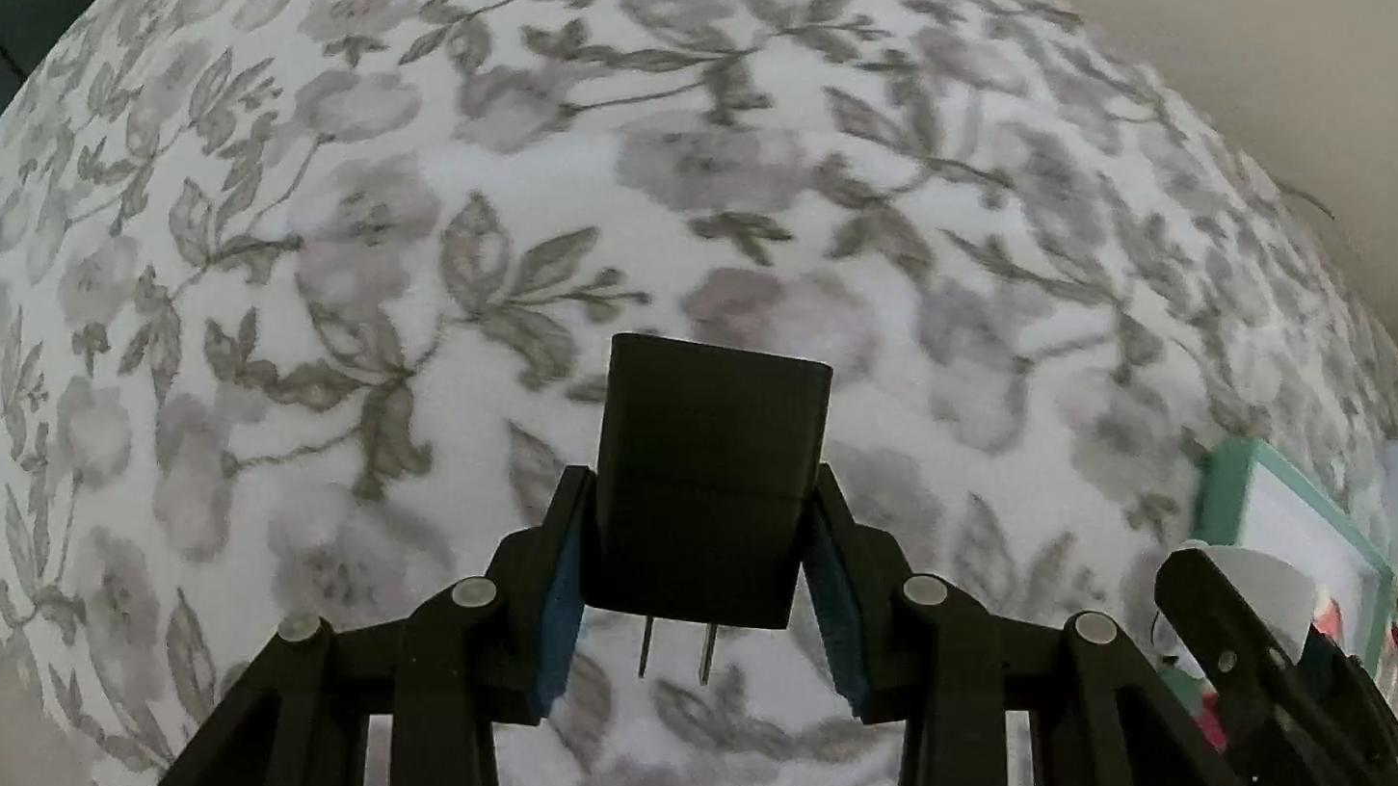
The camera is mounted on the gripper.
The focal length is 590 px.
object width the black plug adapter (m):
0.038
the black plug adapter at (712, 434)–the flowered bedspread at (284, 274) distance (m):
0.187
the black plug adapter distance to camera (m):
0.103
